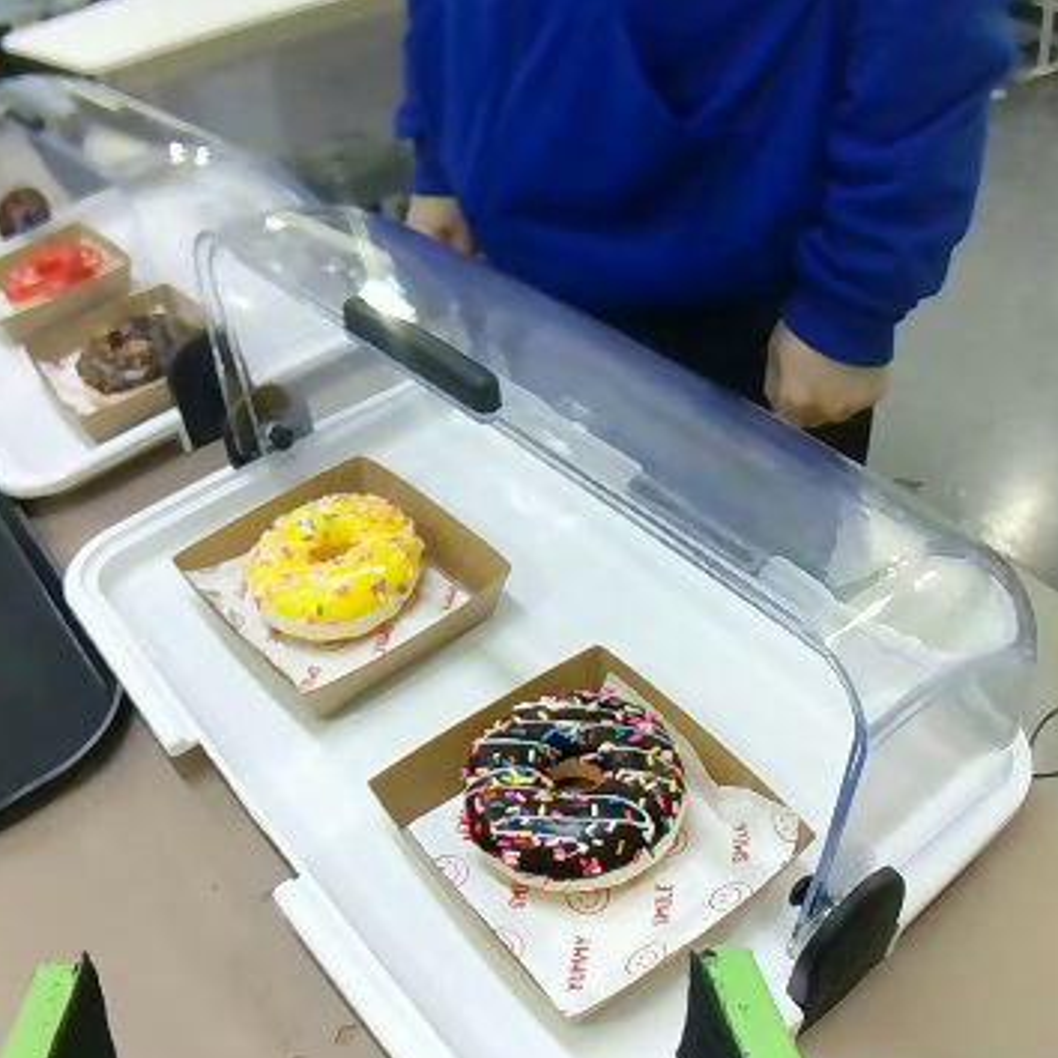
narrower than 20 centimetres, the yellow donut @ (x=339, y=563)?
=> Yes
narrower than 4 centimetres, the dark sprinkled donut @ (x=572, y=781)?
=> No
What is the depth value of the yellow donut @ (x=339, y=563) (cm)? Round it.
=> 55
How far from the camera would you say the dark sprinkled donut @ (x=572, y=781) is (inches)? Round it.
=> 17
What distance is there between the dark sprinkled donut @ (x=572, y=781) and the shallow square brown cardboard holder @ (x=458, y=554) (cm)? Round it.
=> 17
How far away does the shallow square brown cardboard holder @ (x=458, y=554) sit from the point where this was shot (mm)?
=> 563
